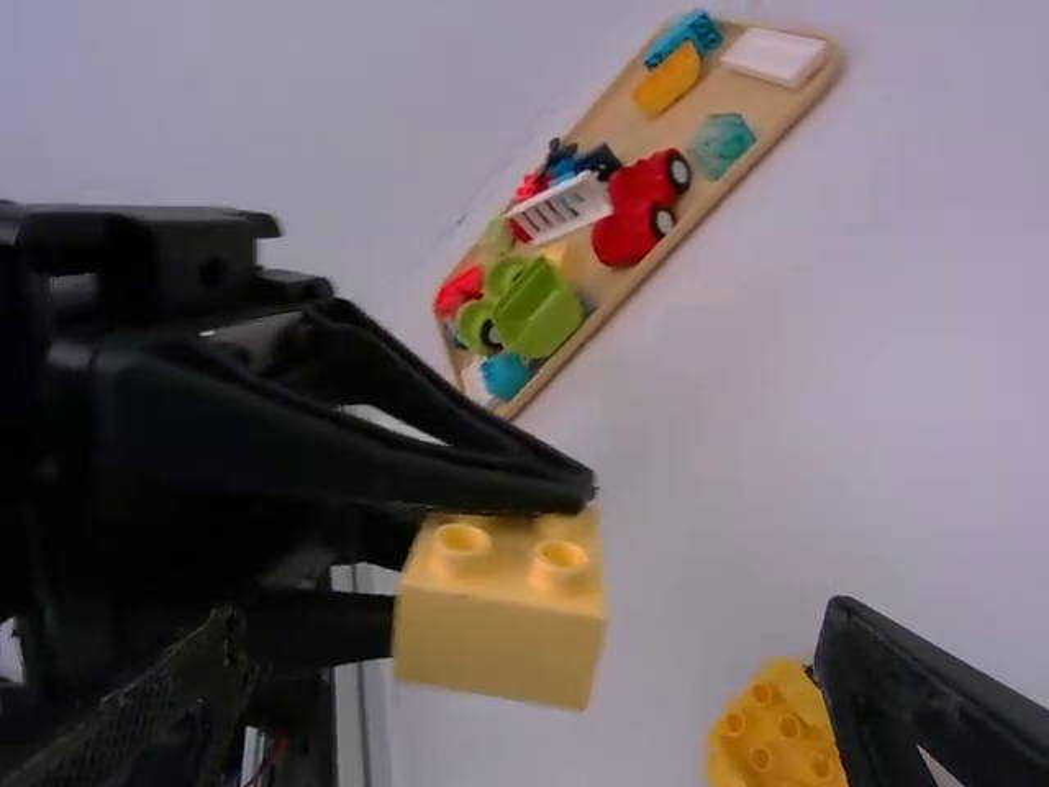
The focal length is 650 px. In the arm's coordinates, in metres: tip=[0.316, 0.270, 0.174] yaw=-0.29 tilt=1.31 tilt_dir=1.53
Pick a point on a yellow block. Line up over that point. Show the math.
Yellow block: pixel (500, 630)
Going straight down, the gripper lands at: (536, 639)
Gap right in the image ≈ -0.005 m
Gap up in the image ≈ 0.002 m
Image right, in the arm's axes = (cos(yaw), sin(yaw)) = (cos(-0.29), sin(-0.29)) = (0.958, -0.286)
Image up, in the arm's axes = (-sin(yaw), cos(yaw)) = (0.286, 0.958)
Move = gap right · image right + gap up · image up = -0.005 · (0.958, -0.286) + 0.002 · (0.286, 0.958) = (-0.004, 0.003) m
Goal = tip + move = (0.316, 0.270) + (-0.004, 0.003) = (0.312, 0.273) m
Length of the move = √((-0.004)² + 0.003²) = 0.005 m
Lined up to begin with (within 0.02 m)? 0.005 < 0.02, so yes
